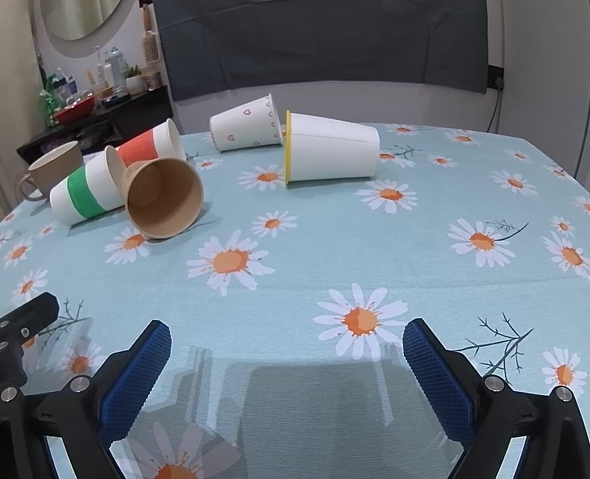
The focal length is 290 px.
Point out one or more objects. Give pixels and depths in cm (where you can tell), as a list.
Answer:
- green-banded cup (87, 194): 25.4 cm
- red-banded cup (148, 147): 31.6 cm
- heart-print cup (243, 130): 36.8 cm
- fridge (568, 59)
- yellow-rimmed white cup (331, 153): 26.7 cm
- brown cup (163, 198): 27.0 cm

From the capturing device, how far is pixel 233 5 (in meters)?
0.739

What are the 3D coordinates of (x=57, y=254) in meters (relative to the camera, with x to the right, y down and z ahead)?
(-0.258, 0.016, 0.239)

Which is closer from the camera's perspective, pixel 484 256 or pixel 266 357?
pixel 266 357

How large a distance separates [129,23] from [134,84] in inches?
10.92

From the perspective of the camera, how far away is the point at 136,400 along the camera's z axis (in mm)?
75

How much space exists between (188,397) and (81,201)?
0.822ft

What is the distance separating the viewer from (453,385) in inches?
2.73

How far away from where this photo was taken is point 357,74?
2.811ft

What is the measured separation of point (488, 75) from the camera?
0.759 metres

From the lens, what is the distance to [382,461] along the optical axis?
98 mm

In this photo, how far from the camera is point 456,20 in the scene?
0.666 metres

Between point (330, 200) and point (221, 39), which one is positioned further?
point (221, 39)

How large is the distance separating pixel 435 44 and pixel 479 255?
0.925 meters

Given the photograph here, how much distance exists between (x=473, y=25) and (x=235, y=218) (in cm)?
106.8

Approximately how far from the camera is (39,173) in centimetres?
31.5

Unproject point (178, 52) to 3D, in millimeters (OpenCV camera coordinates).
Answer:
(-423, -695, 857)

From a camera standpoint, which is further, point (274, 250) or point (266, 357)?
point (274, 250)
